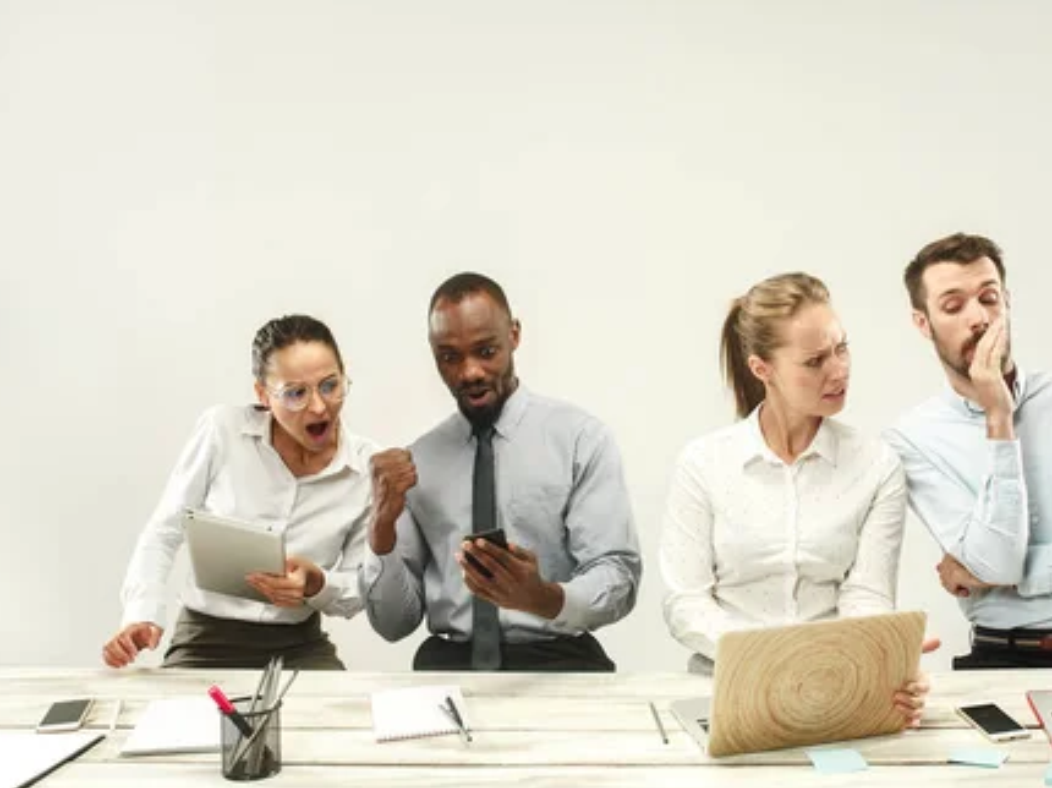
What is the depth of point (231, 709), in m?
1.671
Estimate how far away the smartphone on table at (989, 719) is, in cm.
186.0
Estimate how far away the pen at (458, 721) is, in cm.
190.5
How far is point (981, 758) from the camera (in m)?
1.716
